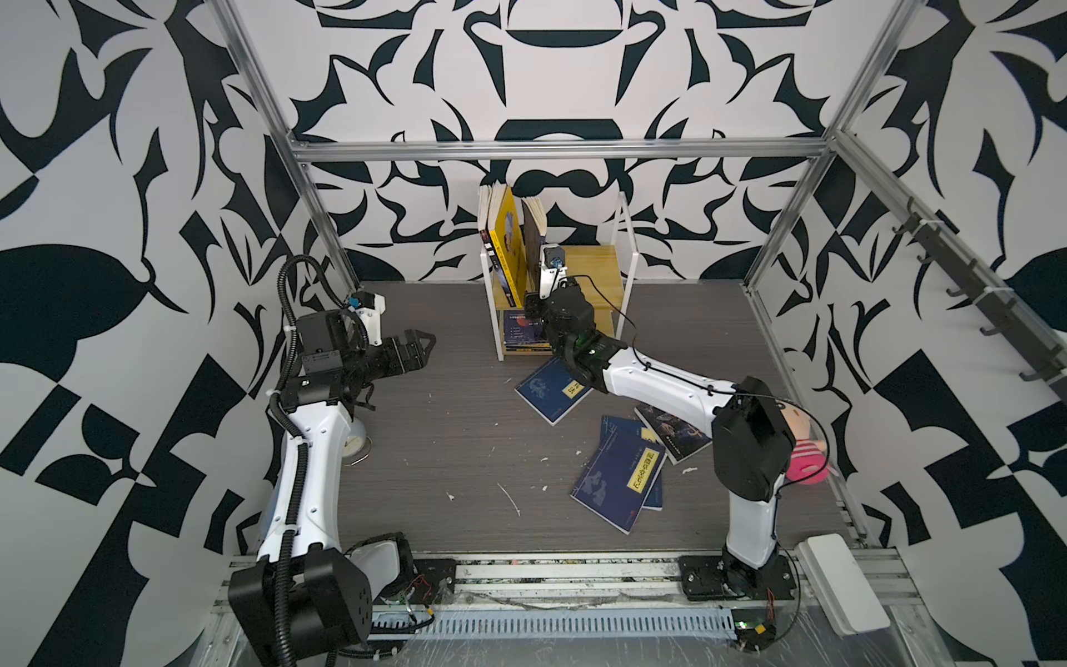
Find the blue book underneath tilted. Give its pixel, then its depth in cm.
(635, 429), 93.7 cm
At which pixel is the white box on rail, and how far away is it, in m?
(833, 573), 0.721 m
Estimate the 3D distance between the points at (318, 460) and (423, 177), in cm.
76.3
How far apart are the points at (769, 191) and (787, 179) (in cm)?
4.5
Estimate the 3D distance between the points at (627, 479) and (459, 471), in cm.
34.8
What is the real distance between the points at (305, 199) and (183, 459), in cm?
63.3
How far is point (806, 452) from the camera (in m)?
0.844
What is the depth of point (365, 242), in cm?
117.3
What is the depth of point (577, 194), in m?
1.085
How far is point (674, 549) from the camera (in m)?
0.798
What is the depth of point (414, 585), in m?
0.737
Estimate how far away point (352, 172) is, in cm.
102.4
